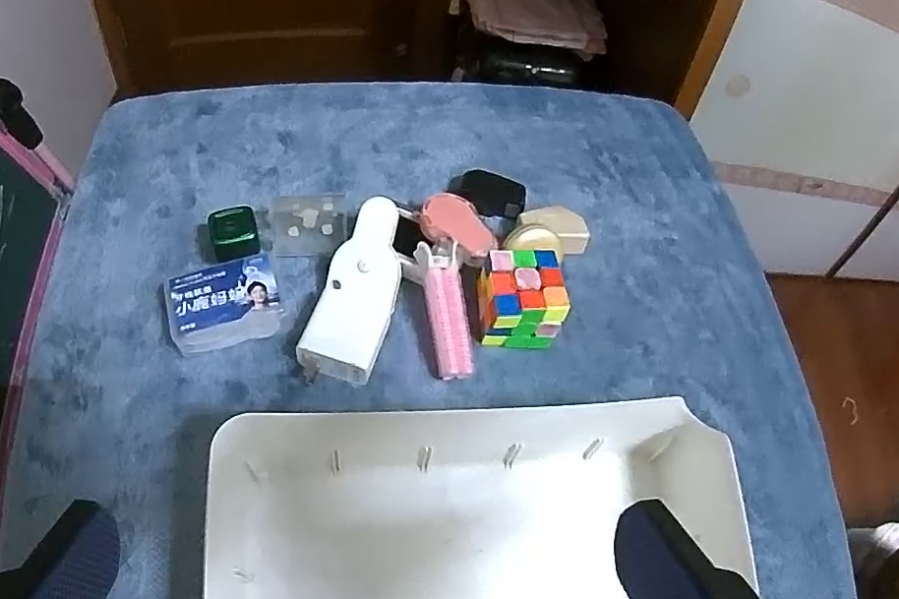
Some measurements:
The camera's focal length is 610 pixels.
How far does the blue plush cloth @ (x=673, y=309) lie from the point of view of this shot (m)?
0.467 m.
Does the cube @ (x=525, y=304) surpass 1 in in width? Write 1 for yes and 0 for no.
1
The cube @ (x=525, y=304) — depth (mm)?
406 mm.
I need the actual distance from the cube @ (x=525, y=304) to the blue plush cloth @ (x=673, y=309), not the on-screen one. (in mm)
164 mm.
